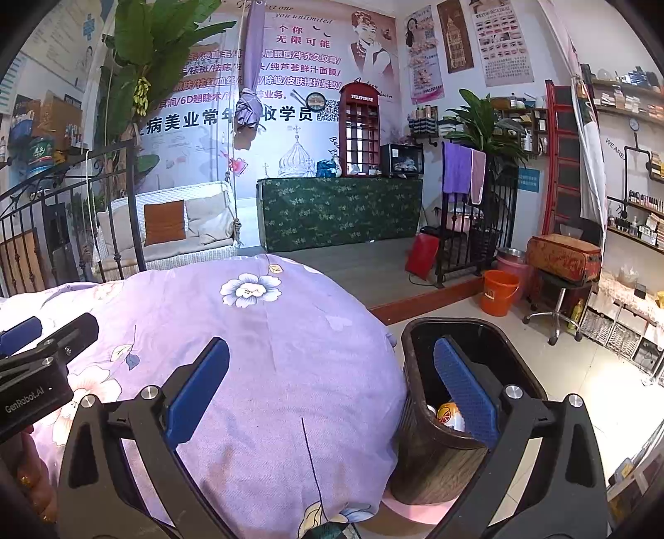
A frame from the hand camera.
Determine whether point [289, 359] or point [451, 67] is closer to the camera.
(A) point [451, 67]
(B) point [289, 359]
(B) point [289, 359]
what depth is point [152, 260] at
(A) 2.1 ft
(B) 1.0 ft
(C) 4.4 ft
(D) 9.2 ft
(C) 4.4 ft
What's the camera depth reading for point [301, 326]?
(A) 1.9 ft
(B) 1.3 ft
(C) 0.9 ft
(B) 1.3 ft
Compared with point [369, 308], is point [382, 194] farther from the camera?
(A) No
(B) Yes
(B) Yes
Point [293, 232] — depth?
(A) 4.7 ft
(B) 8.4 ft
(B) 8.4 ft
If I drew a straight line from point [152, 260] to point [293, 232], how long would it be?
(A) 4.8 ft
(B) 2.7 ft
(A) 4.8 ft
